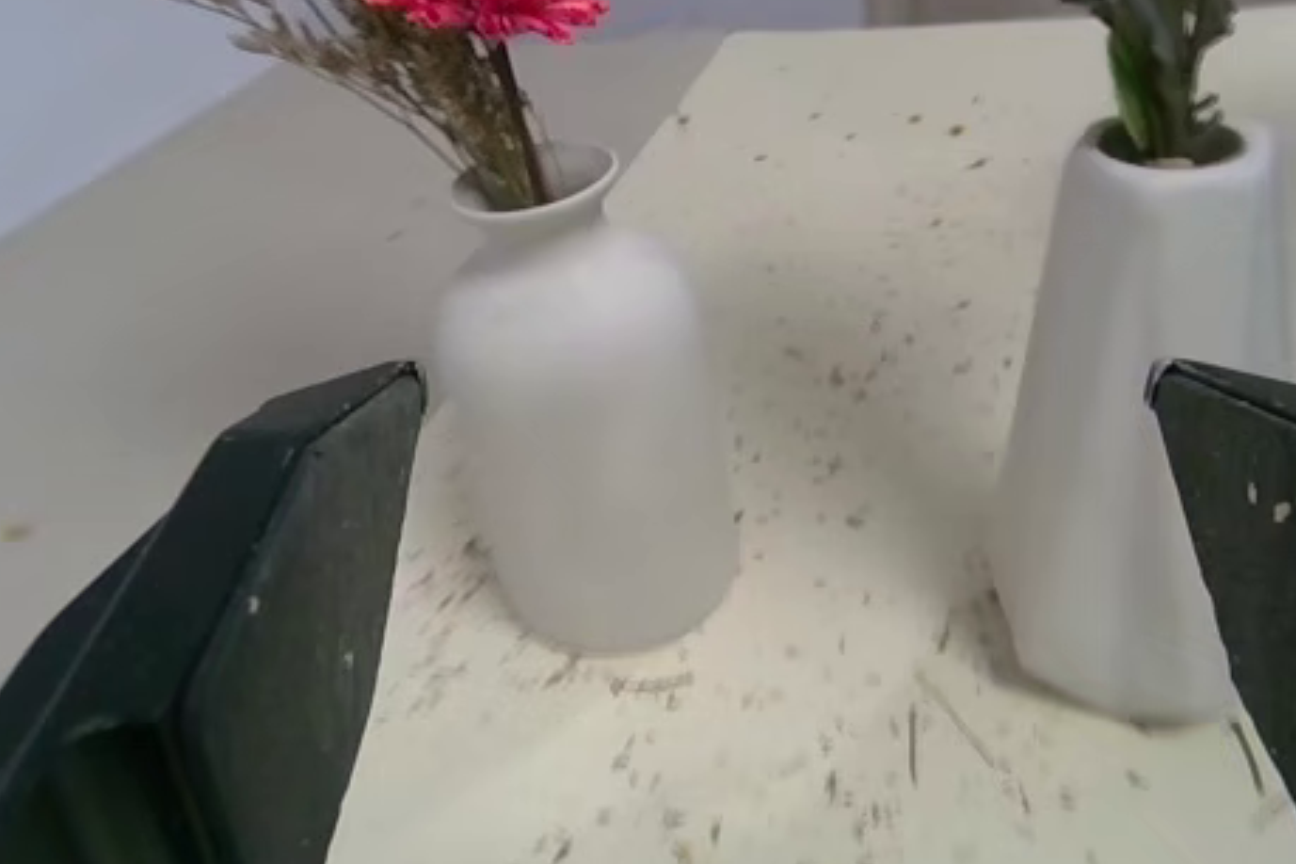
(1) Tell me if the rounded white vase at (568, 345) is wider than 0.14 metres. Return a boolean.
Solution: False
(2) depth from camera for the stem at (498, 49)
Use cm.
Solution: 26
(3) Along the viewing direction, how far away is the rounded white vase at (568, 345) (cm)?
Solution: 28
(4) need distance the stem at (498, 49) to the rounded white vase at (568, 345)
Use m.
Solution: 0.07
